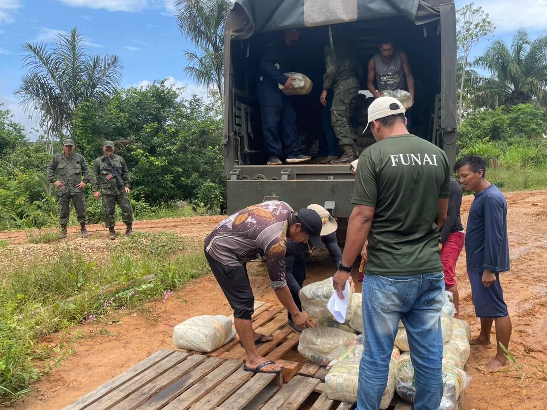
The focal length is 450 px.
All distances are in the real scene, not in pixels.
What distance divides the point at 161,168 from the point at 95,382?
1044cm

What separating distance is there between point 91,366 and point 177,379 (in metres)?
1.02

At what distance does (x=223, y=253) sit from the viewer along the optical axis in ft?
9.11

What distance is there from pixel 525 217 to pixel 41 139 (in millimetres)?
15952

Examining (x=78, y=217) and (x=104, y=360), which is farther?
(x=78, y=217)

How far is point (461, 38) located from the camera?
22.0 m

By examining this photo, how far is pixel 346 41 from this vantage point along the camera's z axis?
5.05 metres

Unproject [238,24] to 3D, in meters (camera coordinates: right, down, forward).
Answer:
(-0.36, -1.83, 4.61)

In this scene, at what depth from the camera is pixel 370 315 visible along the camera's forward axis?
2086 mm

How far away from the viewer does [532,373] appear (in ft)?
9.64

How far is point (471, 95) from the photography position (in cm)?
2455

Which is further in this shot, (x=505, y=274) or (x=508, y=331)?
(x=505, y=274)

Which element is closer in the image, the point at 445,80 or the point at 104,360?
the point at 104,360

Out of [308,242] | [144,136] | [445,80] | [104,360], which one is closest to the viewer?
[308,242]

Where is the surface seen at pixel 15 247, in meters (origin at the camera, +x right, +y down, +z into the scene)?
(-3.75, 0.62, 6.55)

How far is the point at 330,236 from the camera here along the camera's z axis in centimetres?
351

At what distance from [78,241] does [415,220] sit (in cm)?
607

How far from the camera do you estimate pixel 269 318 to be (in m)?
3.90

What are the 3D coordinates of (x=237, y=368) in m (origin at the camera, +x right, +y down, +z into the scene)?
(-0.23, 1.04, 2.83)

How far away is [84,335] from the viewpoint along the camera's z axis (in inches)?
151

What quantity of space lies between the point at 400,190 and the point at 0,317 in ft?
10.8

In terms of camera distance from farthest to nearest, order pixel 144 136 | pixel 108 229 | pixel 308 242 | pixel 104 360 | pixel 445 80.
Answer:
pixel 144 136 → pixel 108 229 → pixel 445 80 → pixel 104 360 → pixel 308 242

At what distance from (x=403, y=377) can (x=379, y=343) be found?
55 centimetres
